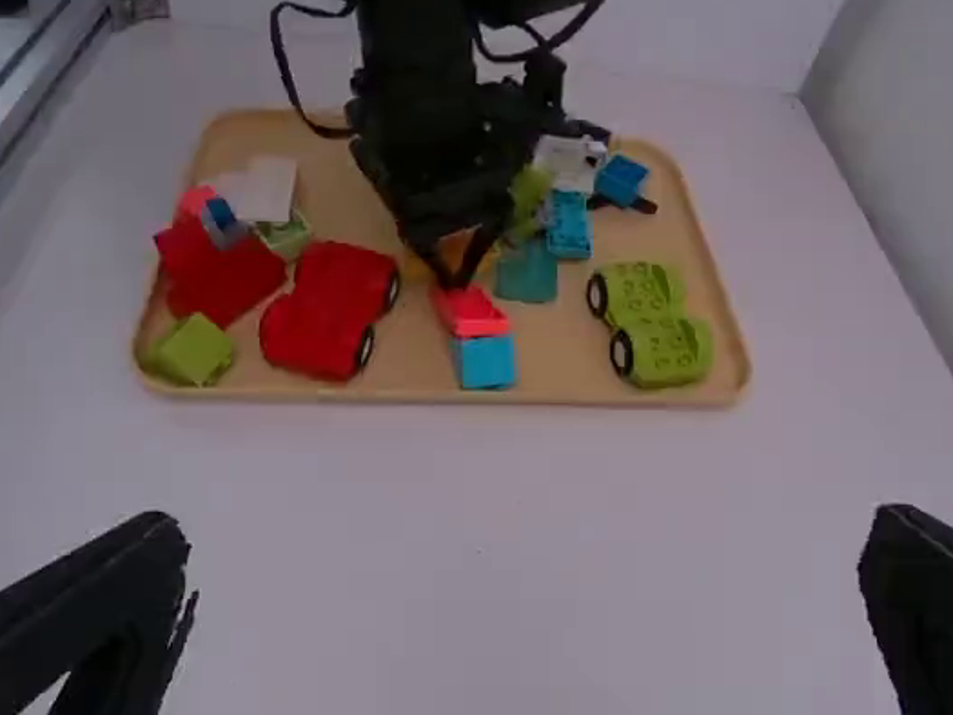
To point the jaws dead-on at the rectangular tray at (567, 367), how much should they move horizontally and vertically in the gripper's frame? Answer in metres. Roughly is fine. 0.03 metres right / 0.17 metres down
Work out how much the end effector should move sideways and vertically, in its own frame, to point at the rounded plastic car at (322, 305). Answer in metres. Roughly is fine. 0.12 metres left / 0.12 metres down
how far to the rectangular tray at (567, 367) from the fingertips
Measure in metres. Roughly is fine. 0.36 metres
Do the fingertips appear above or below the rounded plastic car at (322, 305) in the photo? below
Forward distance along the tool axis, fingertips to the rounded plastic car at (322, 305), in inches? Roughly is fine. 12 inches
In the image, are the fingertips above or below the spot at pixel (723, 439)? below
